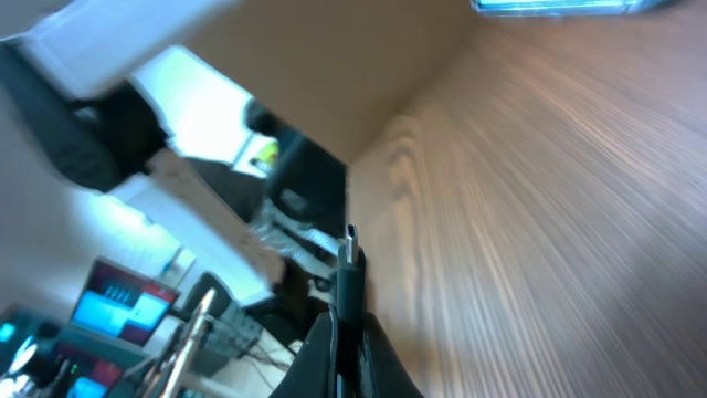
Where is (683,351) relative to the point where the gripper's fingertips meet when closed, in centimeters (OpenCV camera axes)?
(19.8, 5.6, 11.7)

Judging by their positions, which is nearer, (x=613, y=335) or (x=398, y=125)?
(x=613, y=335)

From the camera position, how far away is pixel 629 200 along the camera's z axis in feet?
0.934

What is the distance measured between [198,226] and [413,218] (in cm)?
31.2

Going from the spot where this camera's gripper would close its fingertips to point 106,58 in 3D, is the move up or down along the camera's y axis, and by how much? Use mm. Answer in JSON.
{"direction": "up", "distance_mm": 142}

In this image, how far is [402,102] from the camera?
34.07 inches

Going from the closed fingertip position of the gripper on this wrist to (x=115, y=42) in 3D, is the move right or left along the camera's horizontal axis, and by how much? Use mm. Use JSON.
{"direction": "left", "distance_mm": 175}

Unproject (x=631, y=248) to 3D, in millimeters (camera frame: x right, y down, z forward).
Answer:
(210, 38, 265)

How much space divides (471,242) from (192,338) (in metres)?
1.505

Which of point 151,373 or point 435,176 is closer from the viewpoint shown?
point 435,176

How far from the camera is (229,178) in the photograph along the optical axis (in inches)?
83.36

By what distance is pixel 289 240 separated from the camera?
6.930ft

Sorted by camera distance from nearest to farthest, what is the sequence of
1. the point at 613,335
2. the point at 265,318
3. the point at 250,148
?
the point at 613,335, the point at 265,318, the point at 250,148

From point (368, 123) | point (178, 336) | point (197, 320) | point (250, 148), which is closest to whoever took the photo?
point (368, 123)

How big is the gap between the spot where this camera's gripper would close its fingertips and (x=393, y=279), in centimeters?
42.8

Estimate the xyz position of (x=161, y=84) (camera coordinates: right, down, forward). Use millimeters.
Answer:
(-1364, -820, 2578)

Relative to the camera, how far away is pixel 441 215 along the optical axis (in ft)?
1.619

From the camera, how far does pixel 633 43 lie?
36.5 cm

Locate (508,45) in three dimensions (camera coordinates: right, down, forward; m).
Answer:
(0.257, -0.247, 0.578)

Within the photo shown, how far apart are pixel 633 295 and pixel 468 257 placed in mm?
170

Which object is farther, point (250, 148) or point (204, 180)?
point (250, 148)

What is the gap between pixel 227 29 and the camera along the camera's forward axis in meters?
0.734

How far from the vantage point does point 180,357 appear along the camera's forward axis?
1492mm

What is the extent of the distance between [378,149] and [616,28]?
1.681 ft

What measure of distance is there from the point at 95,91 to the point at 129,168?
0.223ft

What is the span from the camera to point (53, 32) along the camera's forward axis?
0.834 feet

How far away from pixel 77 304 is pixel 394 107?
1629 mm
